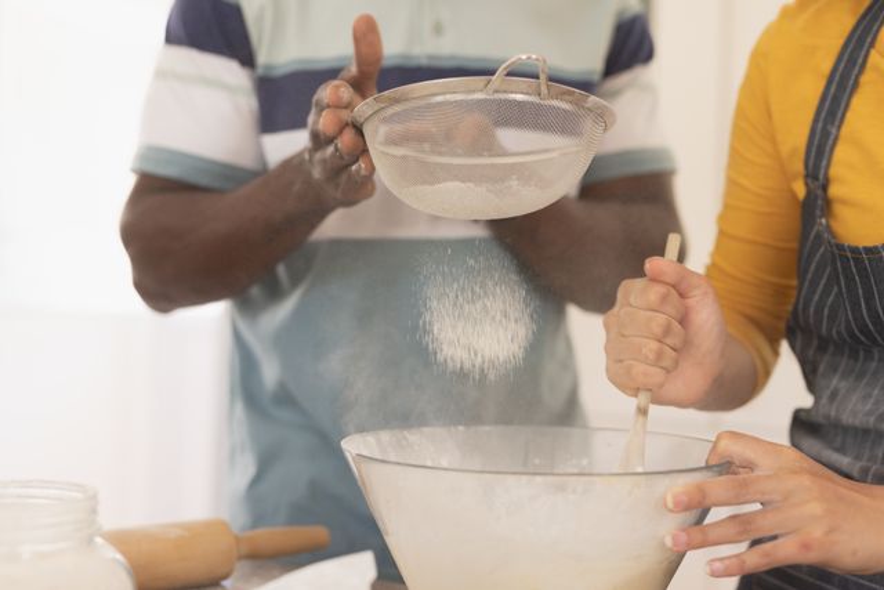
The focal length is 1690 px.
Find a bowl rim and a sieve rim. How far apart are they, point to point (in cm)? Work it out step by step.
Bowl rim: pixel (532, 474), depth ≈ 113.8 cm
Sieve rim: pixel (477, 90), depth ≈ 133.9 cm
Difference across the image ≈ 28.5 cm
Depth difference = 133.9 - 113.8 = 20.1 cm
Total distance = √(difference across the image² + depth difference²) = √(28.5² + 20.1²) = 34.9 cm
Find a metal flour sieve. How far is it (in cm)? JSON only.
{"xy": [482, 141], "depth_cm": 137.6}
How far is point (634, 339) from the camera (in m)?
1.390
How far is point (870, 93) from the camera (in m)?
1.455
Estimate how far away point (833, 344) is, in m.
1.479
